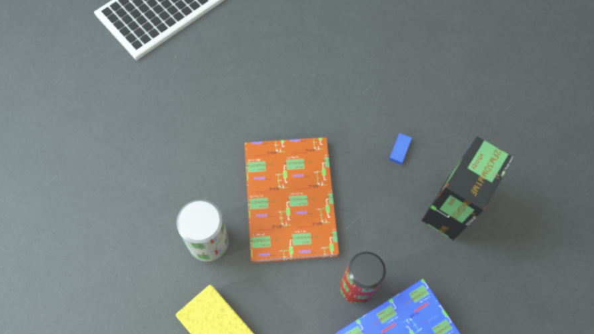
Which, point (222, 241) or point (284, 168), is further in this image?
point (284, 168)

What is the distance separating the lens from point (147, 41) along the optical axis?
3.687 feet

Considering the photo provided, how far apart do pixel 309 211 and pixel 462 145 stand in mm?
300

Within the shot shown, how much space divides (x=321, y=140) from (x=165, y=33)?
357 millimetres

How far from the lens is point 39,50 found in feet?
3.709

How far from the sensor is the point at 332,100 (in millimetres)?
1107

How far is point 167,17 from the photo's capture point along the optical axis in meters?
1.144

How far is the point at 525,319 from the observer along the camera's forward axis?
3.182 ft

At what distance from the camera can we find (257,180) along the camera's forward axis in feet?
3.370

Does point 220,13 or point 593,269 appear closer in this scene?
point 593,269

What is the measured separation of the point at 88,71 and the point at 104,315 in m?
0.444

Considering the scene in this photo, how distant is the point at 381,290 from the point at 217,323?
26.4 cm

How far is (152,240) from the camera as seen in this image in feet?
3.289

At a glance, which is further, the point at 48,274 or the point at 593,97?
the point at 593,97

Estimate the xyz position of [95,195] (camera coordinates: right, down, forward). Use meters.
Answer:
(-0.337, 0.047, 1.029)

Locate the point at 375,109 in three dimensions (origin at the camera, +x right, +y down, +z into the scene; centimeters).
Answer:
(14.0, -10.4, 110.2)

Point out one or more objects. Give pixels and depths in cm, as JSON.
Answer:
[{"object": "can", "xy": [363, 277], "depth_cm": 85.3}, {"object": "block", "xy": [400, 149], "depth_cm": 106.1}, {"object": "book", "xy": [290, 200], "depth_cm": 101.6}, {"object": "box", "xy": [467, 189], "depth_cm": 87.2}]

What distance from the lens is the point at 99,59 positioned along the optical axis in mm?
1126
